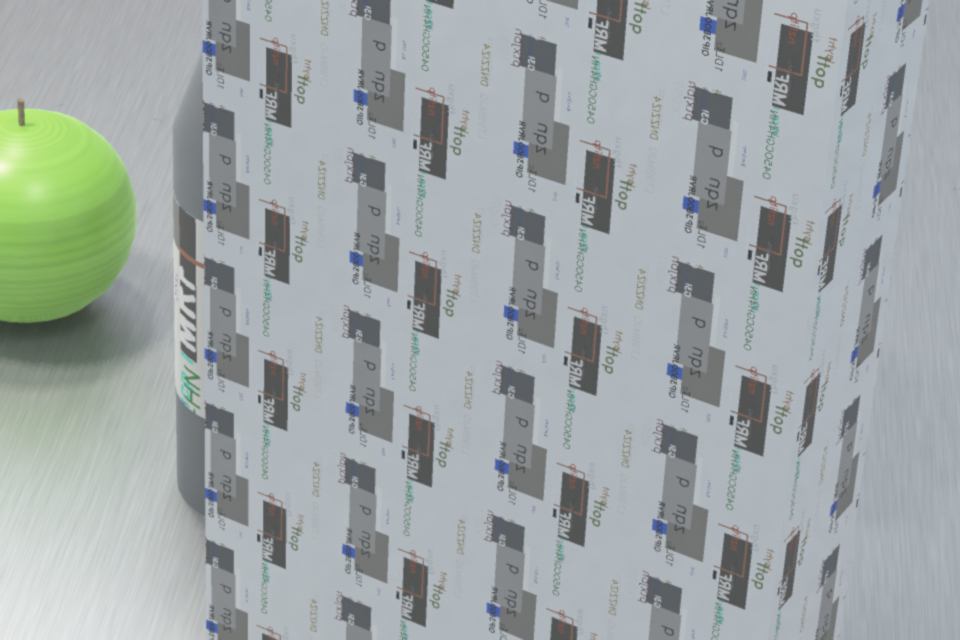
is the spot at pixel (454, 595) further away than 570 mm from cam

yes

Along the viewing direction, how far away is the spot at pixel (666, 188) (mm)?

728 mm

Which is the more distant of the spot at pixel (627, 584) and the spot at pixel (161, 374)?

the spot at pixel (161, 374)

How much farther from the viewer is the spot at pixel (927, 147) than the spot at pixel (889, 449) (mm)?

202 mm

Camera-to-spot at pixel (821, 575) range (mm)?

801 mm

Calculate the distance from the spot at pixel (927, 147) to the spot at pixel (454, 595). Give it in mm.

461 mm

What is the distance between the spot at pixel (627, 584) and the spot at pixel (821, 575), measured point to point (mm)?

56 mm

